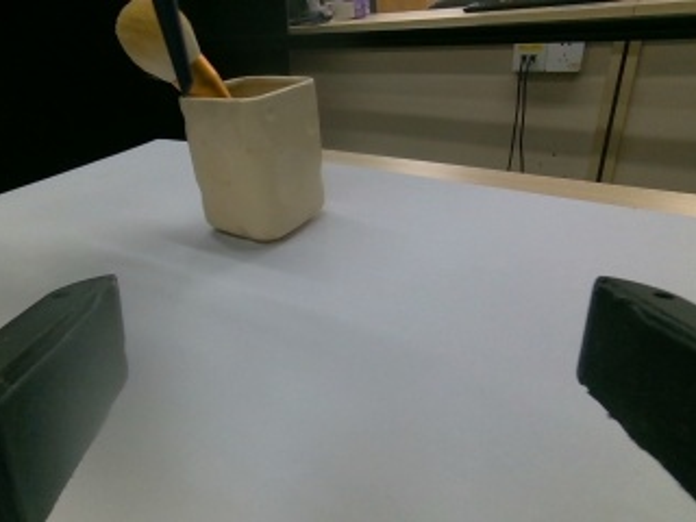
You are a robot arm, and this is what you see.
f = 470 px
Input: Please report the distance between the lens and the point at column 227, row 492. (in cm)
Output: I'd estimate 17.8 cm.
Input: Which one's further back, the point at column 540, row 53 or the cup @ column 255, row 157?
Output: The point at column 540, row 53 sits farther back.
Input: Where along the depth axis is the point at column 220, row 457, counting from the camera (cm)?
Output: Estimated at 19.1 cm.
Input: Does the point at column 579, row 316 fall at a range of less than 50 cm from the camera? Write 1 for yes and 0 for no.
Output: 1
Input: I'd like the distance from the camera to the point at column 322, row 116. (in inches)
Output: It's about 67.3 in away.
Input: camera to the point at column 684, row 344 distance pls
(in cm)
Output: The camera is 7.3 cm from the point at column 684, row 344.
